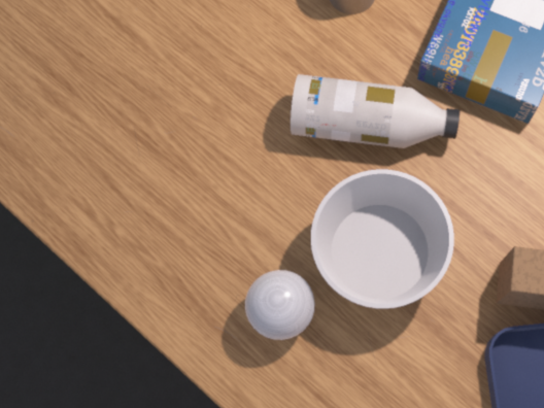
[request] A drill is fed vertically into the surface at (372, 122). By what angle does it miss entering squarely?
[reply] 38°
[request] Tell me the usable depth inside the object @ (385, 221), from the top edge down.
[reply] 2 in
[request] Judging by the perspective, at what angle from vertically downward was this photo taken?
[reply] 17°
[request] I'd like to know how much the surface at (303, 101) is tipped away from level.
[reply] 15°
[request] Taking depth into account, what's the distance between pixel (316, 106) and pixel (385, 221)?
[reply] 5 in
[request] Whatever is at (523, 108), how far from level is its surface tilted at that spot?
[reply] 90°
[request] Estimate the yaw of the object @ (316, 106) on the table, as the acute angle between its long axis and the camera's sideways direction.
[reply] 9°
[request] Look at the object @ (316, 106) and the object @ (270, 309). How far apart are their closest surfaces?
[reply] 6 in
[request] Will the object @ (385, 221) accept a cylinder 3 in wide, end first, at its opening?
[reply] Yep
